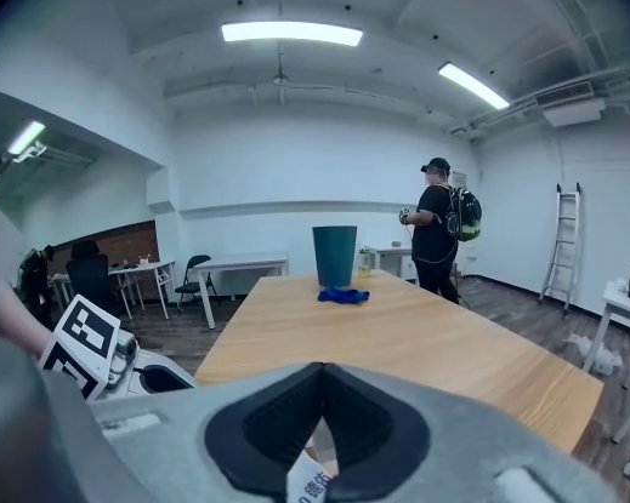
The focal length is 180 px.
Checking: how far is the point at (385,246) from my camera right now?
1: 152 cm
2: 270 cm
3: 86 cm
2

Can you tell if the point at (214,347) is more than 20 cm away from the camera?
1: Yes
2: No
1

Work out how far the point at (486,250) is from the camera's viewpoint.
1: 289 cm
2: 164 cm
1

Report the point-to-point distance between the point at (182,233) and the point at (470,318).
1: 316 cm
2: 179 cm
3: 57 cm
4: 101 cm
1

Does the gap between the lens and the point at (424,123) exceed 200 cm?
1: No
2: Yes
2

